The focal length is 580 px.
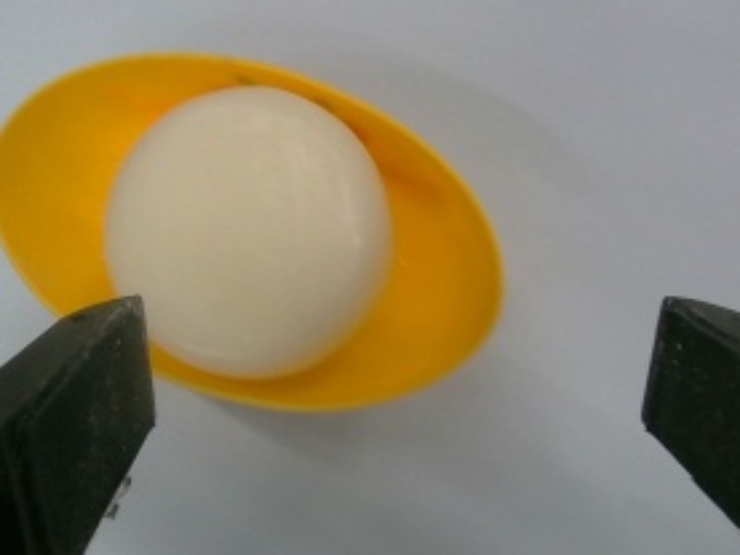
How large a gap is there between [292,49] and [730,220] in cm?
14.3

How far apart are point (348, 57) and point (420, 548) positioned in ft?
0.509

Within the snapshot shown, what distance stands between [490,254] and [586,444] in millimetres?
75

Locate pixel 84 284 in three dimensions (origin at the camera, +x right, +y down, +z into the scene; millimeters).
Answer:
(-73, 2, 146)

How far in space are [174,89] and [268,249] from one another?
0.173ft

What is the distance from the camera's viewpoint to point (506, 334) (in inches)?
6.88

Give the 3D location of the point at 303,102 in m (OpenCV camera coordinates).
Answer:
(-0.016, -0.041, 0.136)

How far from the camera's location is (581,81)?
178 mm

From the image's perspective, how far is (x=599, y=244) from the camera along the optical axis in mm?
173

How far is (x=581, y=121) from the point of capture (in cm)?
17.7

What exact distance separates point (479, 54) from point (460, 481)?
13.1cm

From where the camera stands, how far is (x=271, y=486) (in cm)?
18.0

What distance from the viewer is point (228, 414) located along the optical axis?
0.603 ft

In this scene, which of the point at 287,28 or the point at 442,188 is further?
the point at 287,28

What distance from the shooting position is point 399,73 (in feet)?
0.610

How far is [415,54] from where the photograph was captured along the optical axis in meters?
0.186

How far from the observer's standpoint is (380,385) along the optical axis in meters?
0.136

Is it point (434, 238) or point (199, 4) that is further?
point (199, 4)

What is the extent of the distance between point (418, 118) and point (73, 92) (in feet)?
0.321

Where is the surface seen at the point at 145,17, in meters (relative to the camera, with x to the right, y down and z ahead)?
(-0.078, -0.090, 0.200)
